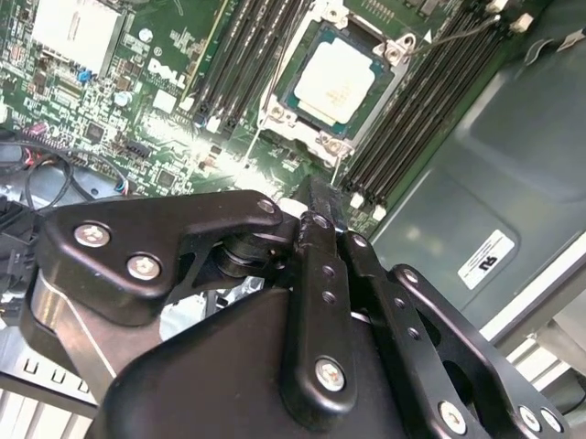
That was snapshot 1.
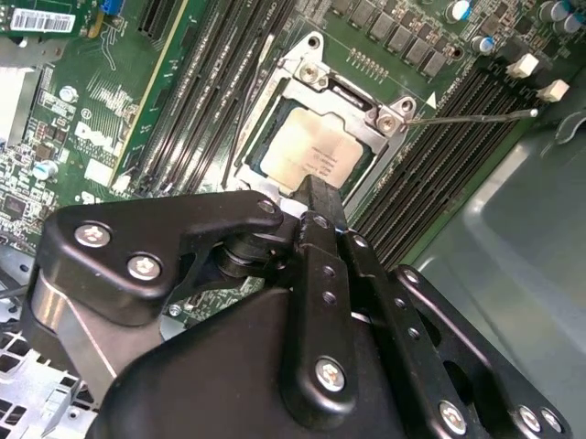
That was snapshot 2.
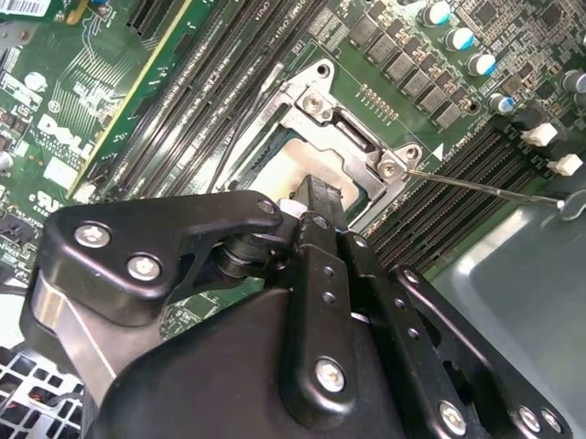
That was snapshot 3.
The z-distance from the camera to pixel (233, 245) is 4.2 inches.
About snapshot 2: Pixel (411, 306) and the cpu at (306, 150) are 4.4 inches apart.
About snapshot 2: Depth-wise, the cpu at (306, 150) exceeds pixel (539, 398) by 3.9 inches.
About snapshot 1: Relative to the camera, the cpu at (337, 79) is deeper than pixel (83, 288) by 6.8 inches.
